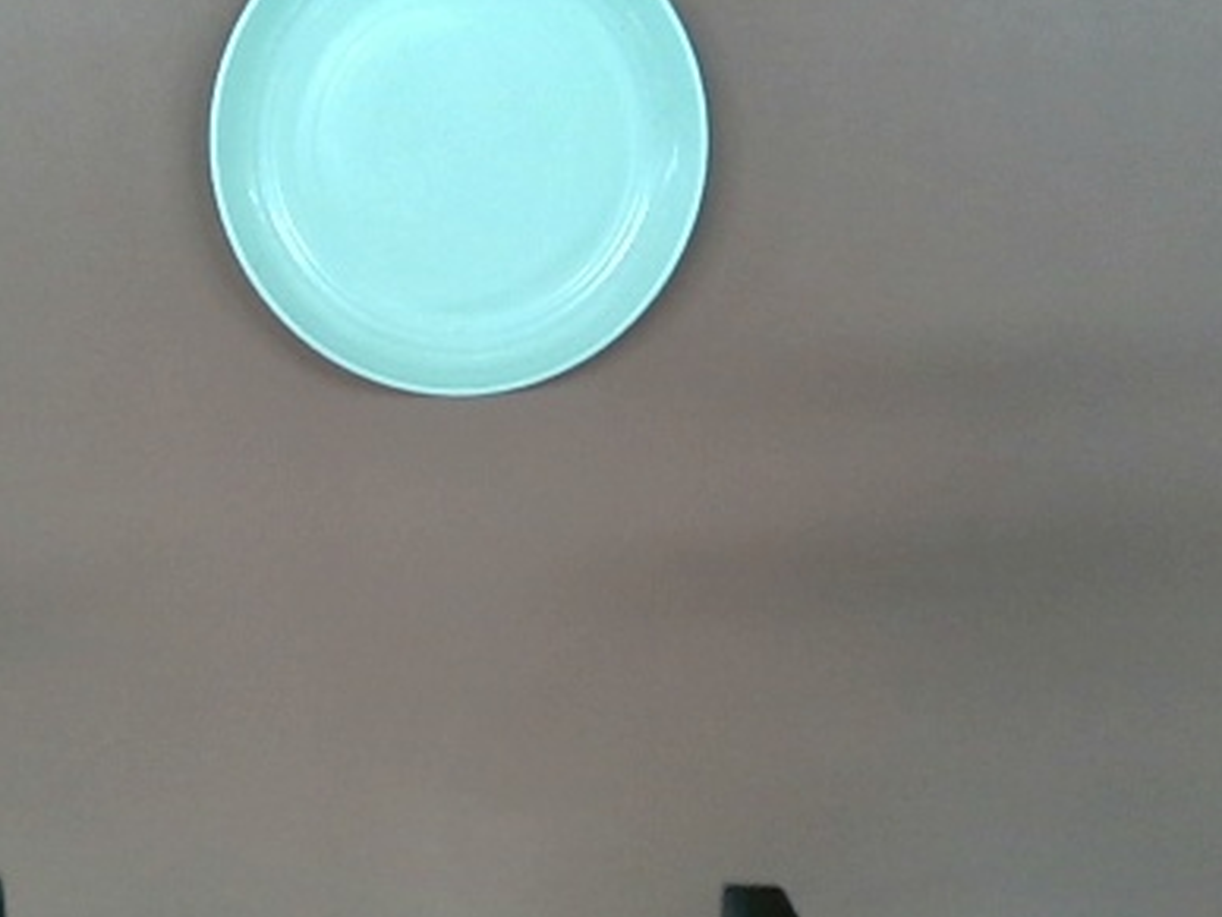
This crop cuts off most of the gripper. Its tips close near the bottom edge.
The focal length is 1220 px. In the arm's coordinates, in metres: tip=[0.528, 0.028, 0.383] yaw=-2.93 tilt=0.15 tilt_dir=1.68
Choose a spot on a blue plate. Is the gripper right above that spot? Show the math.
Blue plate: at (458, 115)
Spot straight below the gripper: (434, 382)
Error right in the image ≈ 0.011 m
Error up in the image ≈ 0.108 m
Image right, in the arm's axes = (cos(yaw), sin(yaw)) = (cos(-2.93), sin(-2.93)) = (-0.978, -0.210)
Image up, in the arm's axes = (-sin(yaw), cos(yaw)) = (0.210, -0.978)
Move = error right * image right + error up * image up = 0.011 * (-0.978, -0.210) + 0.108 * (0.210, -0.978) = (0.012, -0.108) m
Target = tip + move = (0.528, 0.028) + (0.012, -0.108) = (0.540, -0.080) m
Length of the move = sqrt(0.012^2 + (-0.108)^2) = 0.109 m
Lined up (within 0.02 m)? 0.109 >= 0.02, so no
